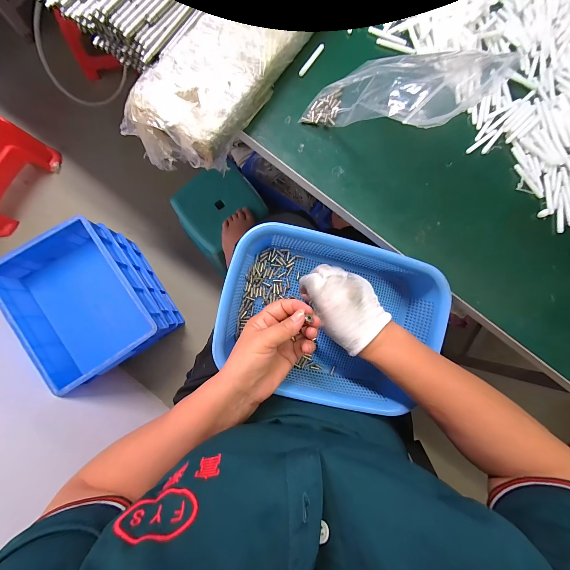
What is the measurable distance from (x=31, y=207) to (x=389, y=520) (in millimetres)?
1461

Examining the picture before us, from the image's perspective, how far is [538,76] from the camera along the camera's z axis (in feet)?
1.26

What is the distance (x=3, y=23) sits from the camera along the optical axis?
3.882ft

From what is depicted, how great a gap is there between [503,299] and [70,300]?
1.07m

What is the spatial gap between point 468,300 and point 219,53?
44.6 centimetres

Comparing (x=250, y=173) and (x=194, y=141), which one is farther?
(x=250, y=173)

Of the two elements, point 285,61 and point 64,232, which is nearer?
point 285,61

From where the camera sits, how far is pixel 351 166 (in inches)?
13.72

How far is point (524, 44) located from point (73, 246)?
1.11 metres

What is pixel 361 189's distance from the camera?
348 mm

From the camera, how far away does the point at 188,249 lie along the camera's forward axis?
1.09 m

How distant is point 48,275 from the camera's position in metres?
0.79

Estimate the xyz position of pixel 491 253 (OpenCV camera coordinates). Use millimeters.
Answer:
(286, -44, 352)

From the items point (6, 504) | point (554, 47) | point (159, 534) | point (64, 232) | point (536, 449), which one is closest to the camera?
point (159, 534)

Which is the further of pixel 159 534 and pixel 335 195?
pixel 335 195

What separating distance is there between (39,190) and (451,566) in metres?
1.52

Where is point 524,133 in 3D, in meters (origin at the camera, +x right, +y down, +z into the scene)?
(0.345, -0.218, 0.365)

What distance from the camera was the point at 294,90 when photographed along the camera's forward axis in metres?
0.35

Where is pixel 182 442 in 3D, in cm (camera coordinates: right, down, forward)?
(-10.5, 16.1, 25.9)

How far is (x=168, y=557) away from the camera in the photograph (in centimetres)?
14.1

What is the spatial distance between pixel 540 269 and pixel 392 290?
192mm

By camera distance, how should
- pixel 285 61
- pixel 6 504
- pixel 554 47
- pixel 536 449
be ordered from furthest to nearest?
pixel 6 504 → pixel 554 47 → pixel 285 61 → pixel 536 449

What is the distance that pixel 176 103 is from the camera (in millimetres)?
297
